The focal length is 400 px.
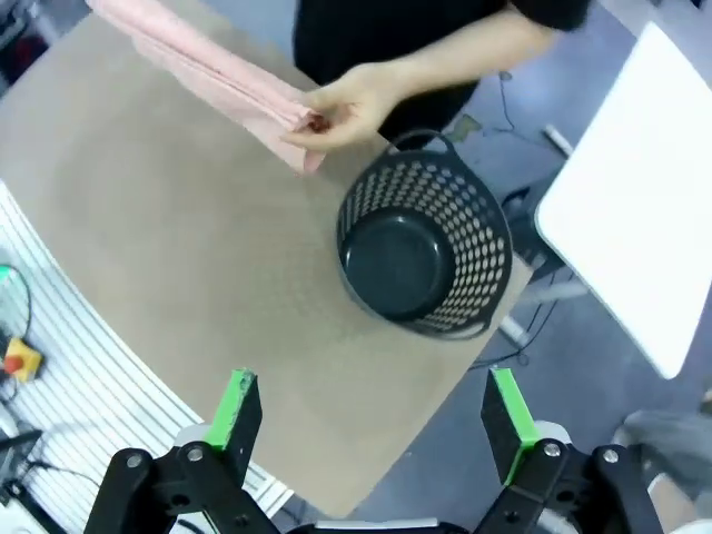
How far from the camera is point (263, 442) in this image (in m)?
0.629

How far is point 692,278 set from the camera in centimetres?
84.1

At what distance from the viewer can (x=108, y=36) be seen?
688 mm

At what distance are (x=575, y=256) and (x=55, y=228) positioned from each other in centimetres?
106.6

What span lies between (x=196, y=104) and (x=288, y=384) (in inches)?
21.89

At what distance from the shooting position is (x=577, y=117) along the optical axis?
197.1cm

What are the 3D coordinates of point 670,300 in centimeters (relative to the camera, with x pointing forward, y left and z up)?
(81.5, -80.4, -6.8)

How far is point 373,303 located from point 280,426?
0.264m

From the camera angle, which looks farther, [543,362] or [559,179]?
[543,362]

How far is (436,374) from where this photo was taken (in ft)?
2.261

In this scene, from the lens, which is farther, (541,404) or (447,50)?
(541,404)

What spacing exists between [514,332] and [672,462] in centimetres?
113.3

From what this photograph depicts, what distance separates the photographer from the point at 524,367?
167.3 cm

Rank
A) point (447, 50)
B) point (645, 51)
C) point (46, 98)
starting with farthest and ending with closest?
point (645, 51) → point (46, 98) → point (447, 50)

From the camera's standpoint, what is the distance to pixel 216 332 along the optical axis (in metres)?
0.644

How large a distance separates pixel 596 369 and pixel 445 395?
1487mm

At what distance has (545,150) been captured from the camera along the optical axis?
6.209 feet

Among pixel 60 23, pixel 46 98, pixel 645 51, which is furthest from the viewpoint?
pixel 60 23

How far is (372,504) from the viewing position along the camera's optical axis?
1.492 m

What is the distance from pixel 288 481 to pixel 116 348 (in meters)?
0.455

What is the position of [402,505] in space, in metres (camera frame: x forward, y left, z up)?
(1.509, -0.187, -0.979)

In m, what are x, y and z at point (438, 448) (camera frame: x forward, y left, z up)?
(1.574, -0.342, -0.737)

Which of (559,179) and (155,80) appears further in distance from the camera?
(559,179)
